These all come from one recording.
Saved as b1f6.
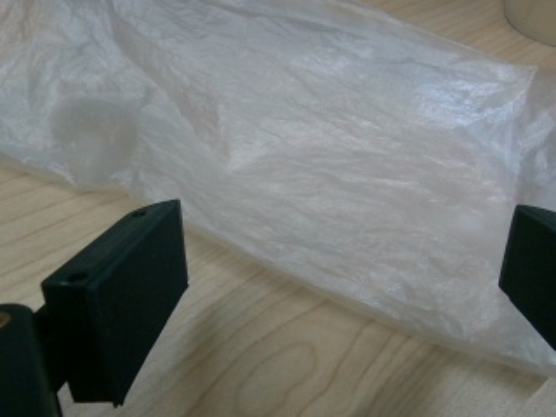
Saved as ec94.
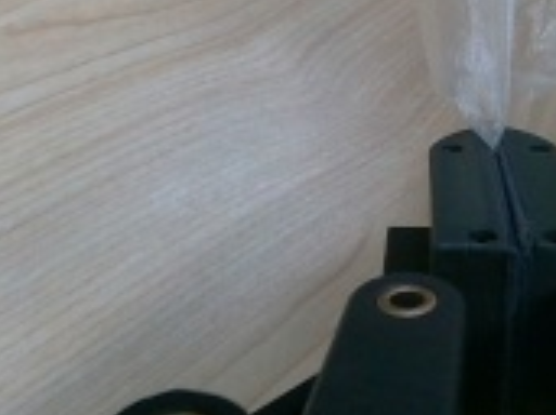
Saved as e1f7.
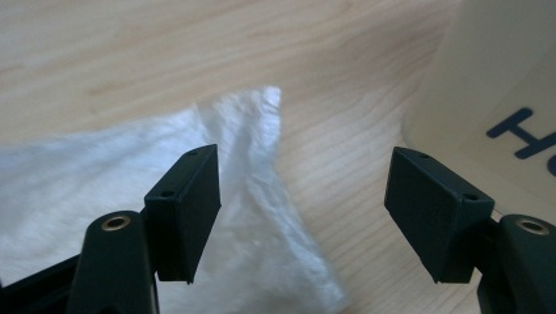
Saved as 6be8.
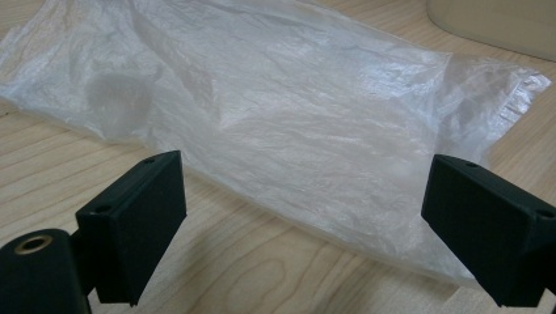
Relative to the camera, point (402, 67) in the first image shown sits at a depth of 18.3 centimeters.
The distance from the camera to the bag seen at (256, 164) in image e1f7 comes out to 15.7 centimeters.
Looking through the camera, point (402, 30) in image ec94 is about 20.9 centimeters away.
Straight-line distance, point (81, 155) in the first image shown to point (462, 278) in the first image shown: 14.3 centimeters.
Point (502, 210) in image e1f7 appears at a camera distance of 13.1 centimeters.
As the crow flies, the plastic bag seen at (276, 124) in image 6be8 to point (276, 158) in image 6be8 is 2.2 centimeters.
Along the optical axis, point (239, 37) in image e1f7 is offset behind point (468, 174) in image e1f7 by 7.7 centimeters.
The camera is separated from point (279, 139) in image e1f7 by 16.6 centimeters.
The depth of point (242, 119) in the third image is 17.4 centimeters.
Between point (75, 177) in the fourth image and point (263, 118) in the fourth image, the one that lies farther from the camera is point (263, 118) in the fourth image.
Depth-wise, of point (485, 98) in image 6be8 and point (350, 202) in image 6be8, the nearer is point (350, 202) in image 6be8.
